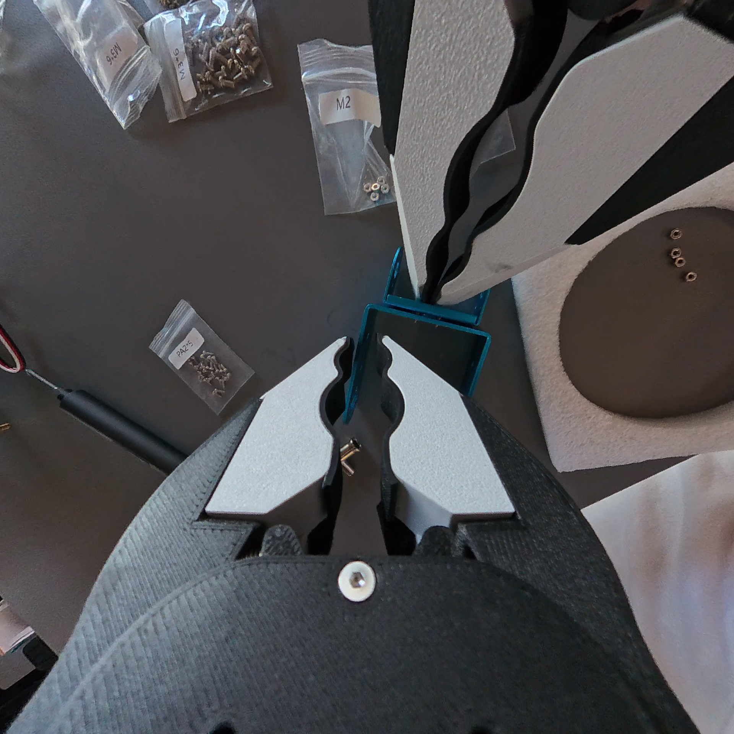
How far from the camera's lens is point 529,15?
6.2 cm

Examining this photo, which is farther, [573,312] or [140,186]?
[140,186]

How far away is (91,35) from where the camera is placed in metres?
0.150

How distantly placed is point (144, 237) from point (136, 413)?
0.114 meters

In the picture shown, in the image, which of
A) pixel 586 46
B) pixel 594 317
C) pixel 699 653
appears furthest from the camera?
pixel 699 653

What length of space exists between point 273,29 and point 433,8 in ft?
0.402

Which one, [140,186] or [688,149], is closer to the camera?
[688,149]

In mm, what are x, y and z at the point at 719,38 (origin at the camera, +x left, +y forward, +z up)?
(-58, 50, 54)

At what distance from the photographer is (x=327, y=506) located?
74 millimetres

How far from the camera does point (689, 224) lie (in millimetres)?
128

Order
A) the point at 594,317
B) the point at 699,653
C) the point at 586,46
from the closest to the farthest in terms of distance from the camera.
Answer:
the point at 586,46
the point at 594,317
the point at 699,653

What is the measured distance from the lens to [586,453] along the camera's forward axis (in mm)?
144

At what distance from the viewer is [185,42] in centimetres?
14.6

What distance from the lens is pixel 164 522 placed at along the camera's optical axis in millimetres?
63

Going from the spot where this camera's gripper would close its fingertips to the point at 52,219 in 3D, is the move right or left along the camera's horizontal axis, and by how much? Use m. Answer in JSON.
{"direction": "left", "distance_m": 0.190}

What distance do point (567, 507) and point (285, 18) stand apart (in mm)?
216

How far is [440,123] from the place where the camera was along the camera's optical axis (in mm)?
80

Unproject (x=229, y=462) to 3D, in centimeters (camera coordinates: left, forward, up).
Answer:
(3.3, 7.5, -2.3)

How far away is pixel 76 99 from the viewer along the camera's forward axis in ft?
0.546

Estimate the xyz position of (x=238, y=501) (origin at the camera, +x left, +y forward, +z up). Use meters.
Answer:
(0.028, 0.067, -0.029)

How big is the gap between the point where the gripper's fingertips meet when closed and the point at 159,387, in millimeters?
145

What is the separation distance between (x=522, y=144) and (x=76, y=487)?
362 mm

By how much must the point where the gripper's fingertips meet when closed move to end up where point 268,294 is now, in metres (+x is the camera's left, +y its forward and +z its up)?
(0.054, 0.018, 0.026)

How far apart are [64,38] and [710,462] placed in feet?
1.481

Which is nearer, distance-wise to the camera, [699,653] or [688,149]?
[688,149]

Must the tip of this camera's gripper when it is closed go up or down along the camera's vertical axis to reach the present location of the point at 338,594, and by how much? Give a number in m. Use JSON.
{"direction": "down", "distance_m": 0.050}

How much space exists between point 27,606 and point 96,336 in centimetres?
29.2
